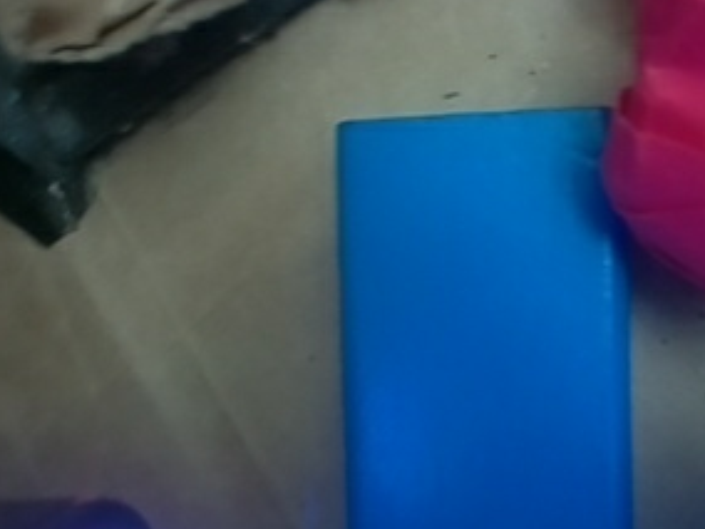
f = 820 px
**please estimate depth for point (55, 383)
(Unit: centimetres) Roughly is fine.**
11 cm

**please estimate depth for point (6, 247)
(Unit: centimetres) Roughly is fine.**
11 cm

**please estimate depth for point (43, 348)
(Unit: centimetres) Roughly is fine.**
11 cm

**please estimate depth for point (222, 189)
(Unit: centimetres) Roughly is fine.**
11 cm

**please estimate depth for point (669, 85)
(Unit: centimetres) Roughly is fine.**
6 cm

